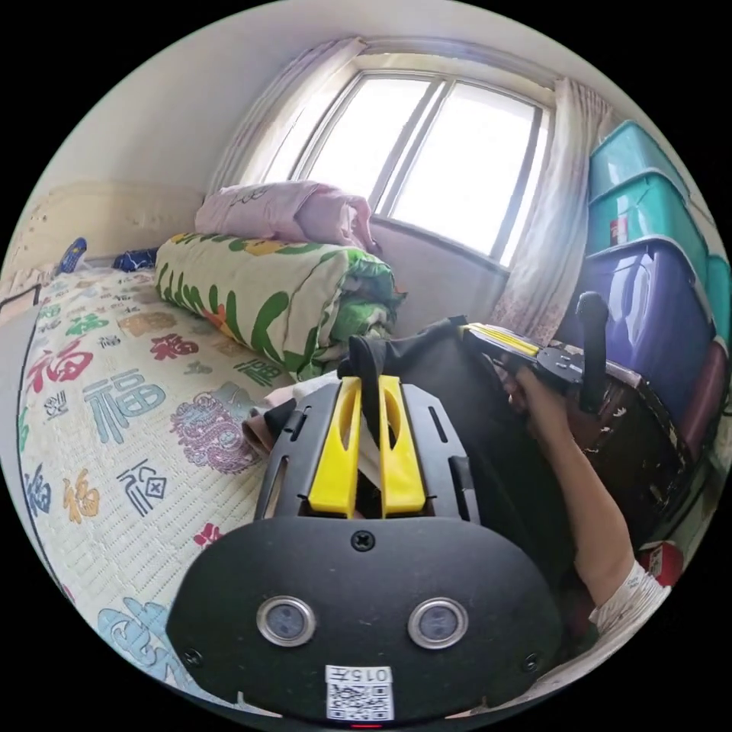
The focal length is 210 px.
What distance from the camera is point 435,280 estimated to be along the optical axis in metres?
1.037

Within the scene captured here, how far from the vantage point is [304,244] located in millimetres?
556

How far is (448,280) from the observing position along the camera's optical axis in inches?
39.93

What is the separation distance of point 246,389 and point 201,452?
21.1 centimetres

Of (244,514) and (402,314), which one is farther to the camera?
(402,314)

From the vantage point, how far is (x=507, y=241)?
3.245 ft

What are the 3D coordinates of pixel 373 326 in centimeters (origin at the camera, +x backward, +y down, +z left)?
(-72.2, -15.7, -0.9)

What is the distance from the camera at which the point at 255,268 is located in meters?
0.501

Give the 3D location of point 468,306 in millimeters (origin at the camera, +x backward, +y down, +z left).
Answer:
(-1009, -339, -505)

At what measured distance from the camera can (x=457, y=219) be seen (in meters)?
1.085

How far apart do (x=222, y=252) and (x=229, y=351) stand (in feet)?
1.161

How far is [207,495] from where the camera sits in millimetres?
220

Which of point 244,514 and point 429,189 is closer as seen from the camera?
point 244,514

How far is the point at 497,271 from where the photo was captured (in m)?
0.921

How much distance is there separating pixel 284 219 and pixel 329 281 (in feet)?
1.170

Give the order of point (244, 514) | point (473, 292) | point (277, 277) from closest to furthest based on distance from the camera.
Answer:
point (244, 514) < point (277, 277) < point (473, 292)

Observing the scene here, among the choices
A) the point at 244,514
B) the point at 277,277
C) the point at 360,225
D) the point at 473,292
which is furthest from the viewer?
the point at 473,292

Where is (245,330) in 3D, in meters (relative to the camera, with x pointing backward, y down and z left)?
(-0.540, -0.119, 0.356)

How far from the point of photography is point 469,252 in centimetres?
95.1

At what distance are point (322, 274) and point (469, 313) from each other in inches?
32.22

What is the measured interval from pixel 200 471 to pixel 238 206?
975mm

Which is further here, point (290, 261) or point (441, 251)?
point (441, 251)

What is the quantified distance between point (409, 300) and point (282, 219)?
73.9cm
